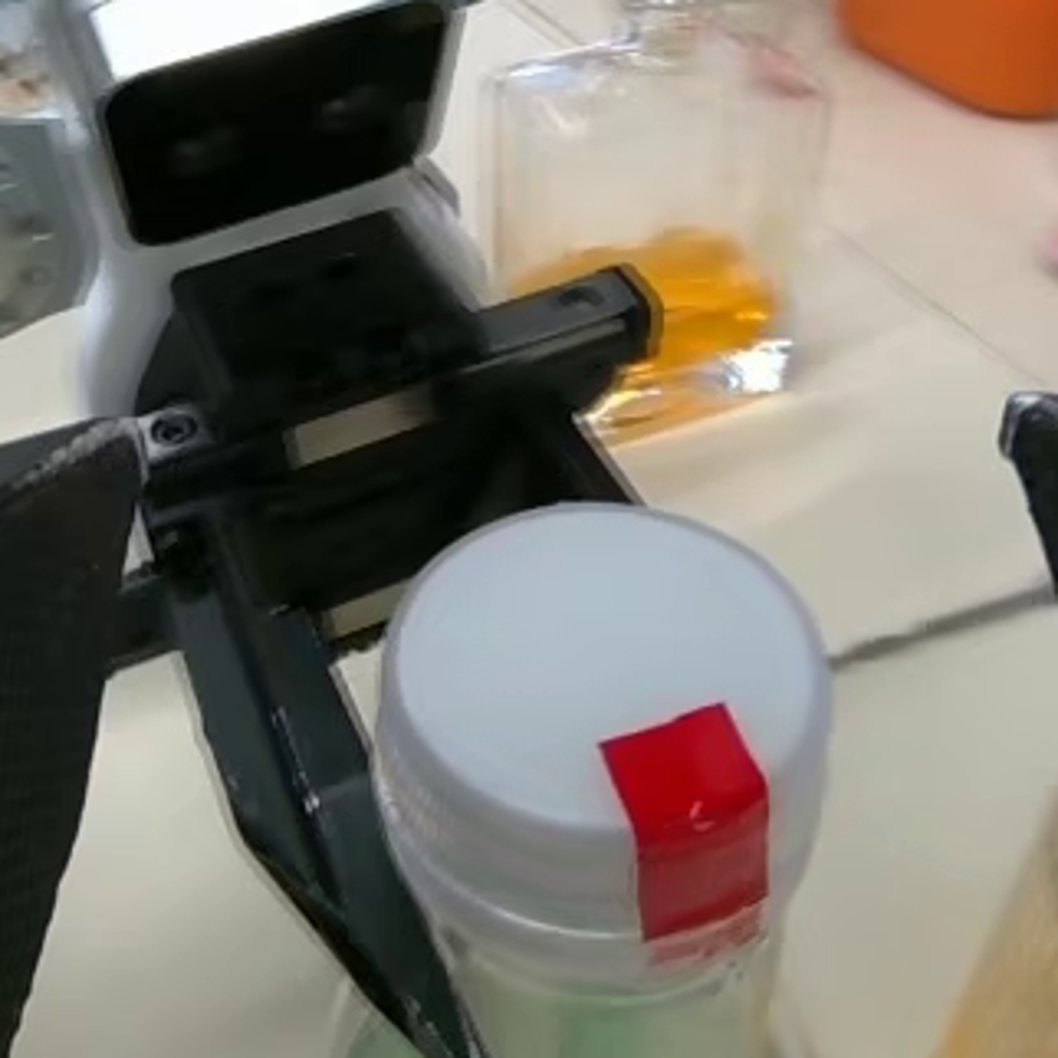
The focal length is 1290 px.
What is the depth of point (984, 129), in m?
0.591
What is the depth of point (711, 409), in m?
0.425
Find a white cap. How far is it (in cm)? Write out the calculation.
Pixel: (566, 629)
Edge pixels: (604, 507), (604, 980)
Size in pixels = 980 − 507 = 473 px
Physical size ≈ 3.7 cm
Depth = focal length × physical size / size in pixels = 1290 × 3.7 / 473 = 10.1 cm
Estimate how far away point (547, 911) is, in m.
0.094
